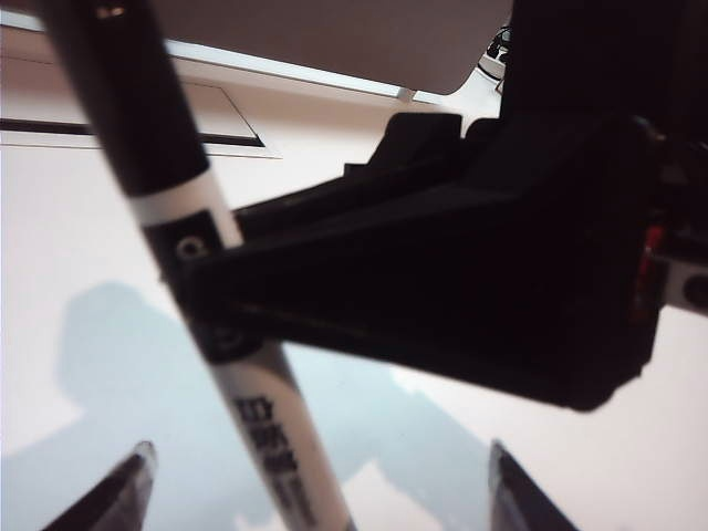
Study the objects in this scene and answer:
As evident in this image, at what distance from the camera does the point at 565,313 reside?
10.4 centimetres

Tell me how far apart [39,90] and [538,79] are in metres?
0.365

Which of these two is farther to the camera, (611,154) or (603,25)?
(603,25)

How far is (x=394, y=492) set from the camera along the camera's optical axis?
25.8 cm

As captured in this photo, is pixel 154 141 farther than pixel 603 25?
No

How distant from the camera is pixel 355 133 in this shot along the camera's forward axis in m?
0.567

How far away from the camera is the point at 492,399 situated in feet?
1.136

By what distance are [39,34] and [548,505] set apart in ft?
1.637

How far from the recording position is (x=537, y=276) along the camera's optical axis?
0.103 m

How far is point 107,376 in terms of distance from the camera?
0.233 meters

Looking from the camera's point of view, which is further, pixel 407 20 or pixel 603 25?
pixel 407 20

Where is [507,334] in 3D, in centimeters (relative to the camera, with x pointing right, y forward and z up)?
(2.9, 10.2, -1.4)

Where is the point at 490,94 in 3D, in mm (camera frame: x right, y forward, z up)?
(258, 1023, 350)

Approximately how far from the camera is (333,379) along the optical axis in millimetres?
294

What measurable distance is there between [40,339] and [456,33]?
621 millimetres

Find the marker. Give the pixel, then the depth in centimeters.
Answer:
[183, 211], 7.9 centimeters

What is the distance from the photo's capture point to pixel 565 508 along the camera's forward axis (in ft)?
1.001

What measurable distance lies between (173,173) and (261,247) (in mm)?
17
